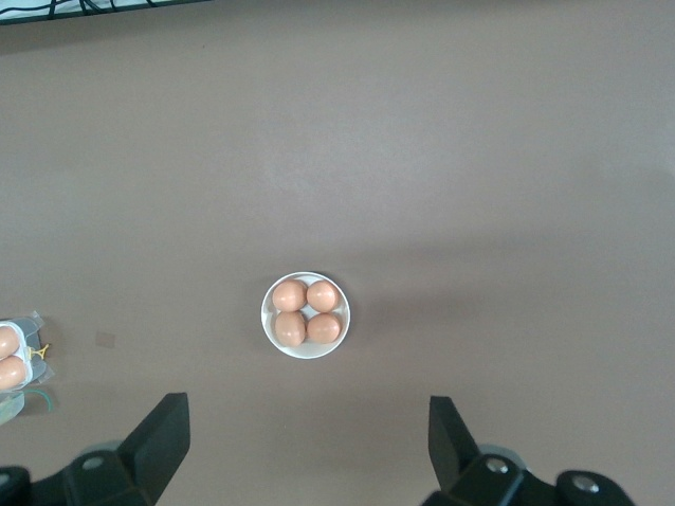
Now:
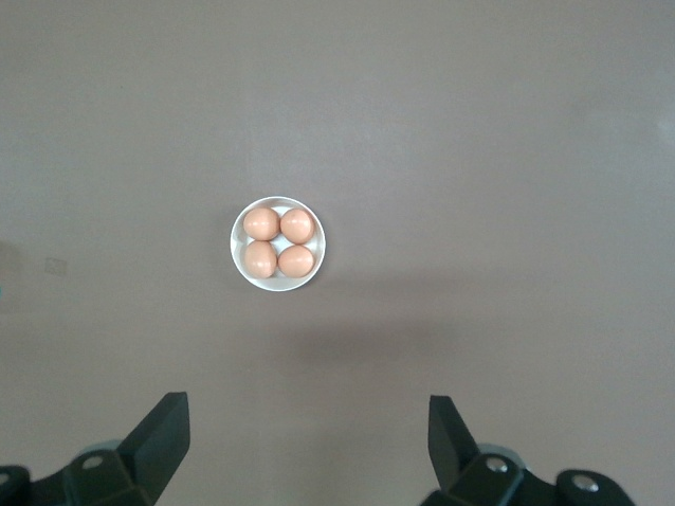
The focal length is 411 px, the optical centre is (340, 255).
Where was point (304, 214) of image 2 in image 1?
[328, 286]
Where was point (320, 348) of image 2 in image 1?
[350, 406]
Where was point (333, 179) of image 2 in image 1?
[354, 248]
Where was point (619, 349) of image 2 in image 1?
[648, 398]
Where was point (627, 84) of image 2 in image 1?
[640, 138]
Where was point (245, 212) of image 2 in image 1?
[274, 287]
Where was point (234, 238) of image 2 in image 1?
[264, 311]
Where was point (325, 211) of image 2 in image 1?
[348, 278]
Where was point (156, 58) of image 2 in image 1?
[183, 147]
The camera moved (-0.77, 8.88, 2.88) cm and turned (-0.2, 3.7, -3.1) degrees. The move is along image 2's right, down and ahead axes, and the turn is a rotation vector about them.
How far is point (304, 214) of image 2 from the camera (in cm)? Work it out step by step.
Match in image 1: (328, 286)
Lens distortion: small
With the camera's turn undone = (328, 286) rotated by (0.2, -3.7, 3.1) degrees = (300, 283)
Shift in y = 283 − 214 = 69 px
Pixels from centre = 283 − 255 = 28 px
Depth = (focal length × move down − pixels from centre × move ahead) / shift = (411 × 8.88 − 28 × 2.88) / 69 = (3649.68 − 80.64) / 69 = 3569.04 / 69 = 51.7 cm
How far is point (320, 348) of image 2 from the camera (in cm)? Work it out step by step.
Match in image 1: (350, 406)
Lens distortion: small
With the camera's turn undone = (350, 406) rotated by (0.2, -3.7, 3.1) degrees = (315, 404)
Shift in y = 404 − 348 = 56 px
Pixels from centre = 404 − 255 = 149 px
Depth = (focal length × move down − pixels from centre × move ahead) / shift = (411 × 8.88 − 149 × 2.88) / 56 = (3649.68 − 429.12) / 56 = 3220.56 / 56 = 57.5 cm
